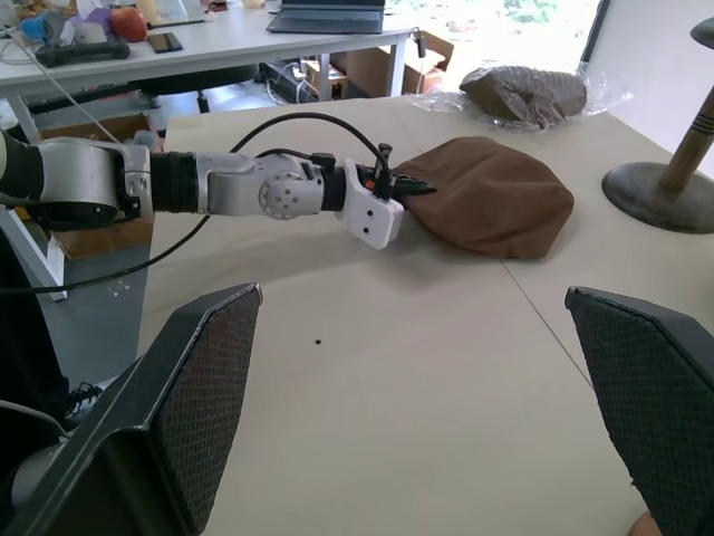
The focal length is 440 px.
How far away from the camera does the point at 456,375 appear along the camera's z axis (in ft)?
1.246

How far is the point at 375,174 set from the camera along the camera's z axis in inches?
16.78

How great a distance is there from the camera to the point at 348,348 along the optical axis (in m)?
0.398

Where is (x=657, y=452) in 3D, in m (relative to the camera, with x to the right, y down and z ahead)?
(0.050, 0.031, 0.072)

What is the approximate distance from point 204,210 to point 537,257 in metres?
0.356

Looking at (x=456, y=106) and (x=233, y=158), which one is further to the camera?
(x=456, y=106)

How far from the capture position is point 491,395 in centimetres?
36.5

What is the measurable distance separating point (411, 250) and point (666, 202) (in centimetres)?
34.4

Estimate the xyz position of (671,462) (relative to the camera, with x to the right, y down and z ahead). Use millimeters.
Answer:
(50, 31, 69)

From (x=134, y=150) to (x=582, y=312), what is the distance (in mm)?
376

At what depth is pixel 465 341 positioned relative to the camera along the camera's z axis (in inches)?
16.06

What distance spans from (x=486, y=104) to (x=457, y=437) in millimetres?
575

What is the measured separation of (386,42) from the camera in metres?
1.310

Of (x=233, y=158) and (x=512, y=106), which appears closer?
(x=233, y=158)

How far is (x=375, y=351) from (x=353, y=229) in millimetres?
120

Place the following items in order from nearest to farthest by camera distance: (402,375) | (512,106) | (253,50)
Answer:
(402,375)
(512,106)
(253,50)

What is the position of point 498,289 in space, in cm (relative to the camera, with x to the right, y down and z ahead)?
(15.0, 2.6, 45.8)

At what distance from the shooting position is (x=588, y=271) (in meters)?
0.477

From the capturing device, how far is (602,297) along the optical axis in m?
0.090

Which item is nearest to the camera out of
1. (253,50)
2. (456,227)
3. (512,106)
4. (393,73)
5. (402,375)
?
(402,375)

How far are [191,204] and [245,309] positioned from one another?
0.331 metres

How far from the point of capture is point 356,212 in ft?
1.394
